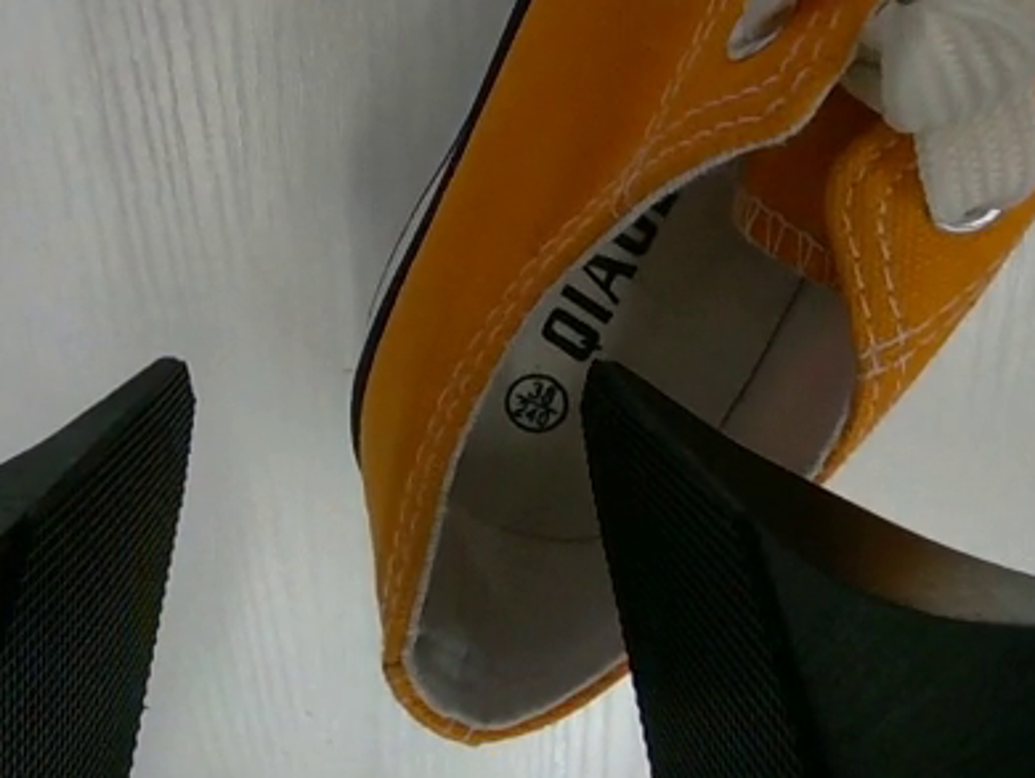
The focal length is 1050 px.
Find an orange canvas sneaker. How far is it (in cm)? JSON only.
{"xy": [816, 211], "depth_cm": 12.8}
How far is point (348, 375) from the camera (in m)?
0.21
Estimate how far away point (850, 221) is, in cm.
11.7
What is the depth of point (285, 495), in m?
0.22
